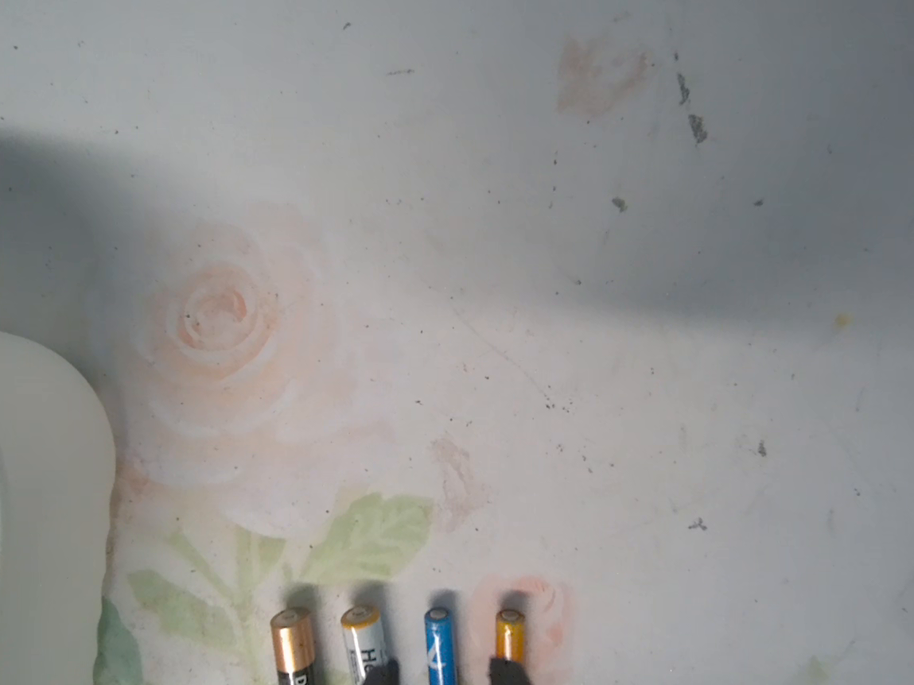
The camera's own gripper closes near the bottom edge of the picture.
- Left or right of the claw is the yellow battery at <511, 622>?
- right
- Distance from the jaw tips to the black-and-copper battery at <293, 622> along the approach axis? A rough figure will do. Don't use digits.
- seventy-two millimetres
- How much farther forward along the approach axis is the yellow battery at <511, 622> than the fingertips? A rough figure will do. Don't use digits.
- seventy millimetres
- Align with the black-and-copper battery at <293, 622>: left or right?
- left
